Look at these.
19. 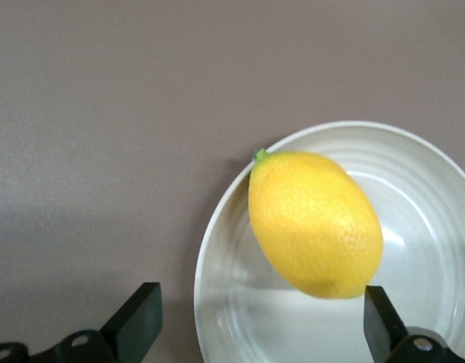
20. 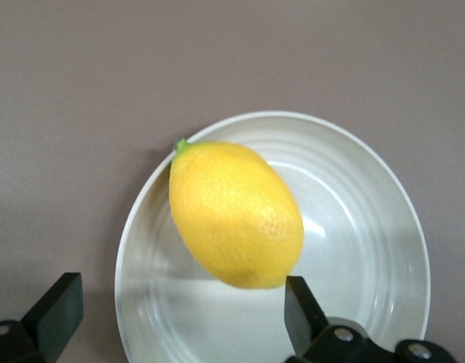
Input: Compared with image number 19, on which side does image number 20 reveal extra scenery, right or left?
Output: Right.
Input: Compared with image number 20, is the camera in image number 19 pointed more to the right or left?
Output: Left.
